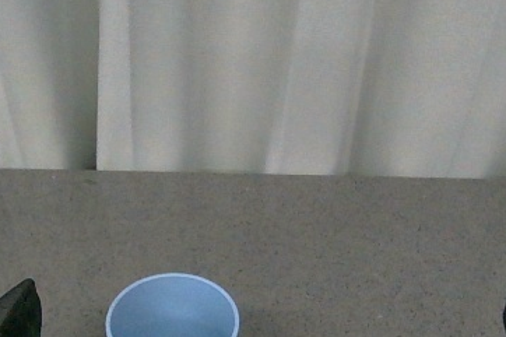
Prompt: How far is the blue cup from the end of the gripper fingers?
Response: about 28.9 cm

